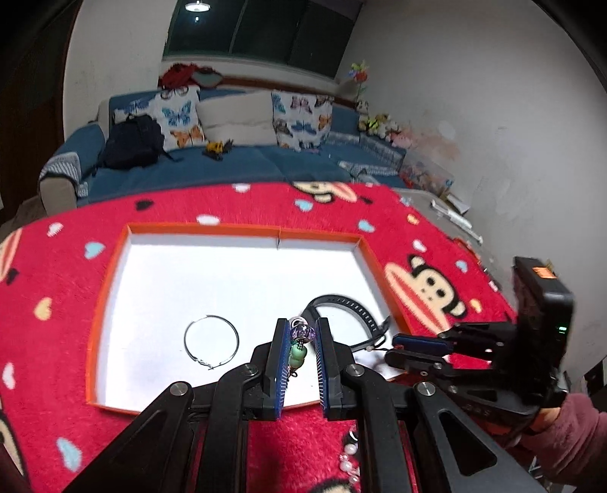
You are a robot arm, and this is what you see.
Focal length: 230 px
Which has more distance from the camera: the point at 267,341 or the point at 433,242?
The point at 433,242
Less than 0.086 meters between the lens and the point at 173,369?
No
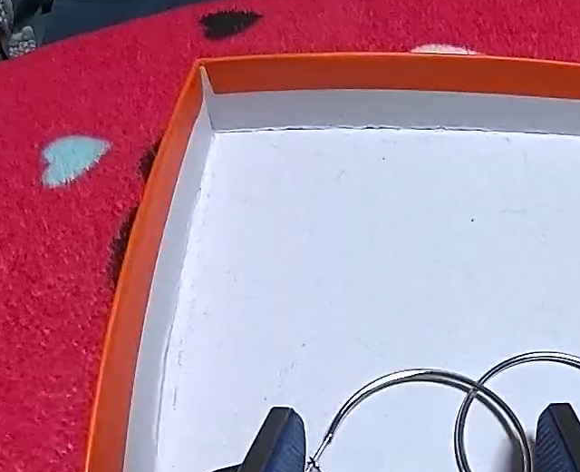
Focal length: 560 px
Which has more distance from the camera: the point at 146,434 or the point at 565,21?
The point at 565,21
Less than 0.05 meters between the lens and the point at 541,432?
No
